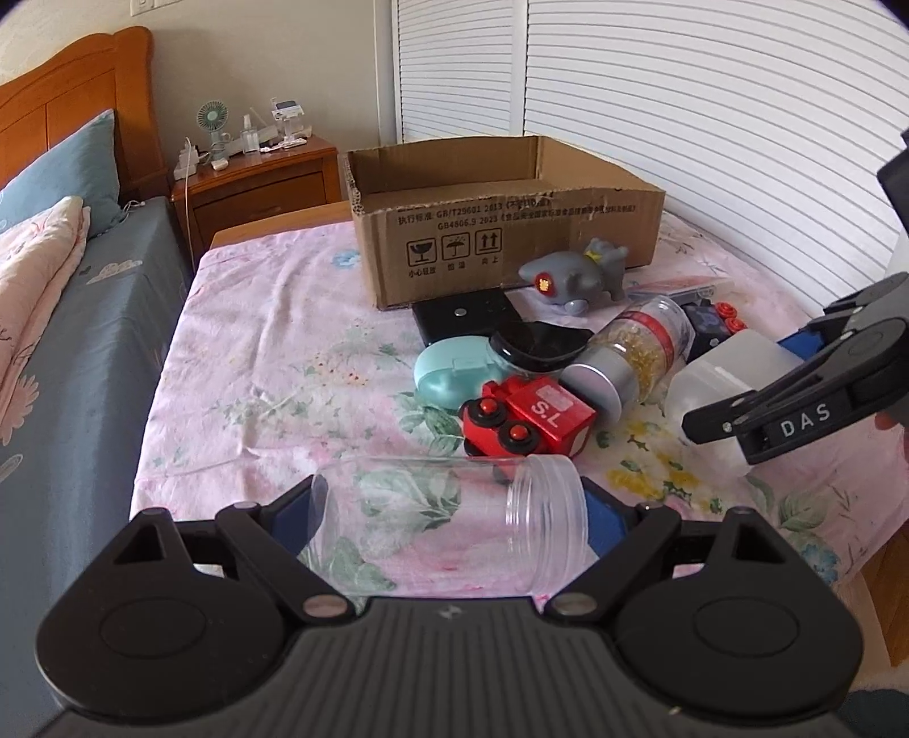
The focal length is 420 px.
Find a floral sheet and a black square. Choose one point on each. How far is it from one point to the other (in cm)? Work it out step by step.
Floral sheet: at (285, 375), depth ≈ 25.0 cm
Black square: at (471, 313), depth ≈ 28.3 cm
Gap across the image ≈ 12.4 cm
Depth gap = 28.3 − 25.0 = 3.3 cm
Total distance = √(gap across the image² + depth gap²) = √(12.4² + 3.3²) = 12.8 cm
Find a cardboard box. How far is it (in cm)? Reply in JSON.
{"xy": [449, 216], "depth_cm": 26.5}
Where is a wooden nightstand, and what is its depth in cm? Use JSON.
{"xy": [260, 185], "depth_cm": 96.3}
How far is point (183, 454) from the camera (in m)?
0.208
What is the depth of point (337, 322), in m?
0.295
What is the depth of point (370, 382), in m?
0.249
